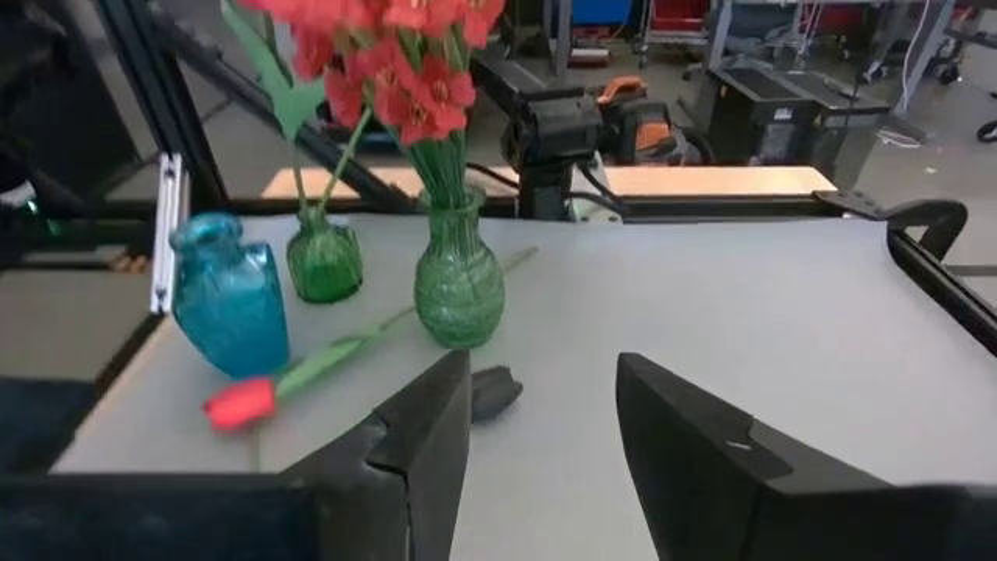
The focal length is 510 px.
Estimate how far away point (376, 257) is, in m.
0.52
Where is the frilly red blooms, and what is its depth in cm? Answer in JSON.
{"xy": [396, 56], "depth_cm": 23.5}
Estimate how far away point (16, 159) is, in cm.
53.8
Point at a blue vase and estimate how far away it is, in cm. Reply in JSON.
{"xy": [231, 304], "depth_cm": 34.5}
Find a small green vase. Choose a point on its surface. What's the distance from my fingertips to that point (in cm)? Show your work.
Where the fingertips would meet: at (549, 369), depth: about 10.9 cm
Small green vase: at (324, 256), depth: about 45.2 cm
Ahead = object depth - fingertip depth = 45.2 - 10.9 = 34.3 cm
Right of the fingertips: about -16.9 cm
Down from the fingertips: about -4.3 cm
Straight-line distance = sqrt(ahead^2 + right^2 + down^2) = sqrt(34.3^2 + (-16.9)^2 + (-4.3)^2) = 38.5 cm
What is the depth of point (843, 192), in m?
0.59
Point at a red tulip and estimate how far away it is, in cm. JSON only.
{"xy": [242, 401], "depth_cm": 34.5}
